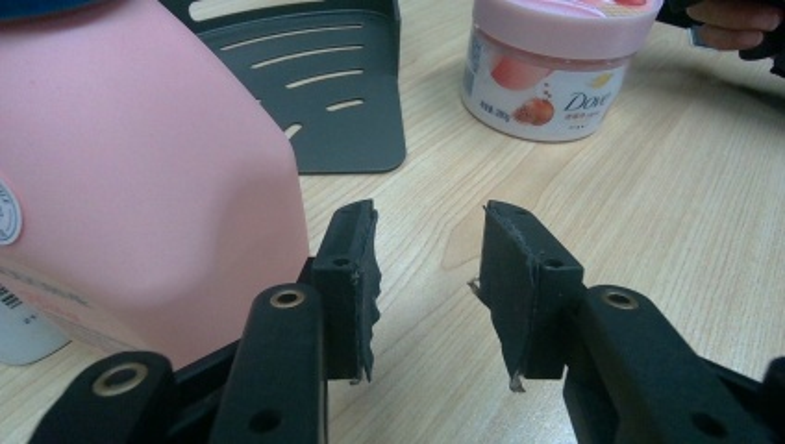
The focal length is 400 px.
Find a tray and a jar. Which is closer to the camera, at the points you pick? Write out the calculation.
Tray: pixel (310, 52), depth: about 30.5 cm
Jar: pixel (554, 49), depth: about 20.4 cm
Comparison: 20.4 < 30.5
Closer: jar
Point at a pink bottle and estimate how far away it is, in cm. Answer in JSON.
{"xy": [154, 217], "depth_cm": 8.3}
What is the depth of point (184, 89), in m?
0.09
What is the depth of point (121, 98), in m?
0.08
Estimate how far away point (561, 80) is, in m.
0.21
